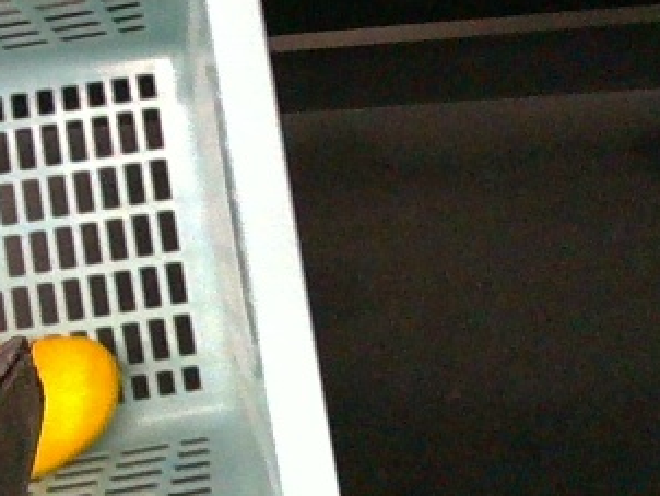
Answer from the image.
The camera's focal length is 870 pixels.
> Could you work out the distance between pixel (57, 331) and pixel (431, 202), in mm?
~316 mm
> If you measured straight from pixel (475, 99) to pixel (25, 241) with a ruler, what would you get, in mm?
About 418 mm apart.
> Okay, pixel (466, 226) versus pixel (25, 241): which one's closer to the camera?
That's pixel (25, 241).
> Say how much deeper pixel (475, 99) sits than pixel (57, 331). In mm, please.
The gap is 279 mm.
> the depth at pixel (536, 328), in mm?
584 mm.
